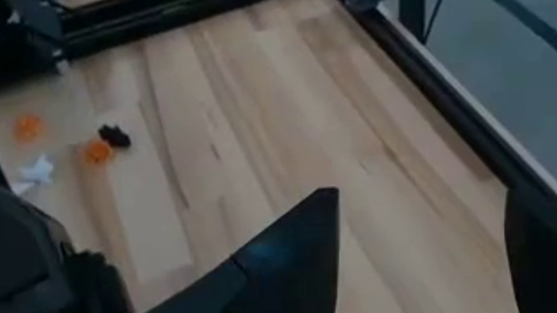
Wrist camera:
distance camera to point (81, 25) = 0.670 m.
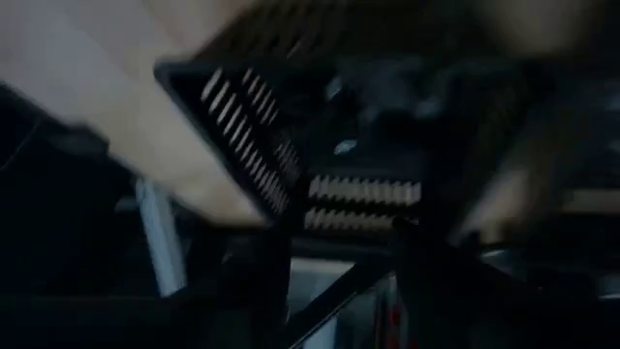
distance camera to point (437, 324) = 0.077 m.
